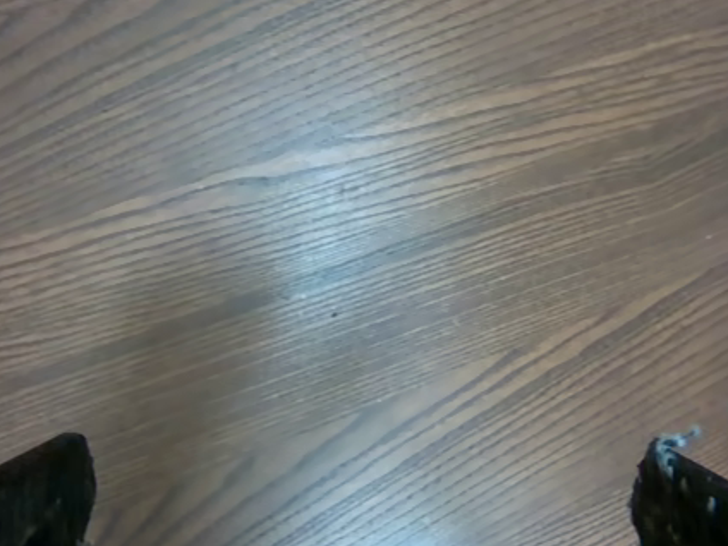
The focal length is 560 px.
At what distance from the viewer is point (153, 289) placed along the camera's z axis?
323mm

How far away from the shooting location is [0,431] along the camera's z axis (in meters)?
0.309

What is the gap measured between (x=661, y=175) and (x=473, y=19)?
0.169 meters

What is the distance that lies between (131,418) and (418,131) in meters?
0.243

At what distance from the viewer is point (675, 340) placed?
1.260ft

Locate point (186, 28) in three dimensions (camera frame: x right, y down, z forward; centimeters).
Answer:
(-10.4, -14.4, 32.7)

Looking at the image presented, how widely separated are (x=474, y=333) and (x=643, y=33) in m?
0.239

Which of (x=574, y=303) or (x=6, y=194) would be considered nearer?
(x=6, y=194)

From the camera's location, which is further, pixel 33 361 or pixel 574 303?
pixel 574 303

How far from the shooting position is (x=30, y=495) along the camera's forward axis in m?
0.079

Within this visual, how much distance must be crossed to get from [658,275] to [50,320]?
38.7cm

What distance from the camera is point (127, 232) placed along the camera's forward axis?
0.321 m

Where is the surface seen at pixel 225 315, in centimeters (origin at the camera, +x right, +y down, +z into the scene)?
(-8.1, 2.5, 33.1)

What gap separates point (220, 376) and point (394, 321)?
109 millimetres

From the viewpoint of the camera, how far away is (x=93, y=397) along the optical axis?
1.041 feet

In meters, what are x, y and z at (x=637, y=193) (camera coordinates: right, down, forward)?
(0.188, -0.055, 0.379)

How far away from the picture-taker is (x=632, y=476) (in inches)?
14.89

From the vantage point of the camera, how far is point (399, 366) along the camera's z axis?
1.146 ft

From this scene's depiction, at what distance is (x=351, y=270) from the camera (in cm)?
34.4

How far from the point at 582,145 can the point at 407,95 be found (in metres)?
0.124
